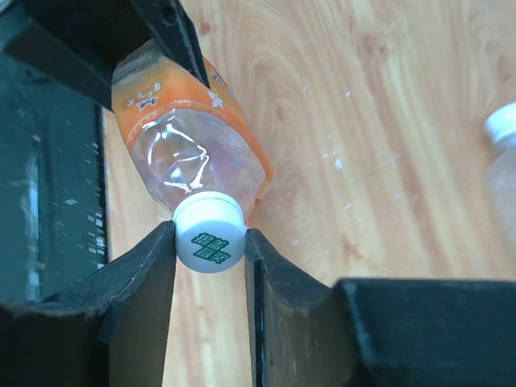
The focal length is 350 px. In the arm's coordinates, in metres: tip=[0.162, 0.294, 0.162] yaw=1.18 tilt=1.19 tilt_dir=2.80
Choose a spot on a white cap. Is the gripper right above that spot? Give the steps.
White cap: at (206, 215)
Where the gripper would land: (210, 233)
Error right in the image ≈ 0.002 m
Error up in the image ≈ 0.003 m
Image right, in the arm's axes = (cos(yaw), sin(yaw)) = (cos(1.18), sin(1.18)) = (0.381, 0.925)
Image up, in the arm's axes = (-sin(yaw), cos(yaw)) = (-0.925, 0.381)
Move = error right × image right + error up × image up = 0.002 × (0.381, 0.925) + 0.003 × (-0.925, 0.381) = (-0.002, 0.003) m
New position = tip + move = (0.162, 0.294) + (-0.002, 0.003) = (0.160, 0.297) m
Distance to move = √((-0.002)² + 0.003²) = 0.004 m
Lined up (within 0.02 m)? 0.004 < 0.02, so yes
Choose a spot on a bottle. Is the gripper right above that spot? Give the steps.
Bottle: at (202, 163)
Where the gripper would land: (210, 233)
Error right in the image ≈ -0.003 m
Error up in the image ≈ 0.030 m
Image right, in the arm's axes = (cos(yaw), sin(yaw)) = (cos(1.18), sin(1.18)) = (0.381, 0.925)
Image up, in the arm's axes = (-sin(yaw), cos(yaw)) = (-0.925, 0.381)
Move = error right × image right + error up × image up = -0.003 × (0.381, 0.925) + 0.030 × (-0.925, 0.381) = (-0.029, 0.009) m
New position = tip + move = (0.162, 0.294) + (-0.029, 0.009) = (0.133, 0.303) m
Distance to move = √((-0.029)² + 0.009²) = 0.030 m
Lined up (within 0.02 m)? 0.030 ≥ 0.02, so no
